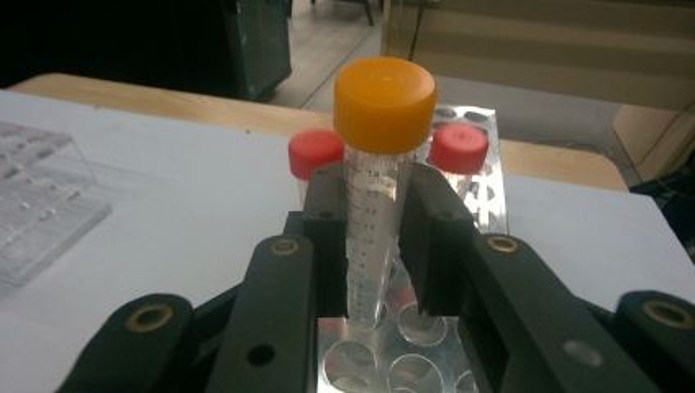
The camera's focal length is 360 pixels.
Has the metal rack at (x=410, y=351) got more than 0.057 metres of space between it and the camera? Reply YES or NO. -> YES.
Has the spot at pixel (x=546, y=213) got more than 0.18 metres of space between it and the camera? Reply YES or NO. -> YES.
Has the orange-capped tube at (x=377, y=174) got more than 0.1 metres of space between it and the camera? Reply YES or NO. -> NO.
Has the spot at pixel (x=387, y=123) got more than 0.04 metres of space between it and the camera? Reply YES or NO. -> YES.
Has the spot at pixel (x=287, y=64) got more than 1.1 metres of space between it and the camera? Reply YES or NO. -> YES.
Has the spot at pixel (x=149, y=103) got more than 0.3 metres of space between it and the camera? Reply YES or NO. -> YES.
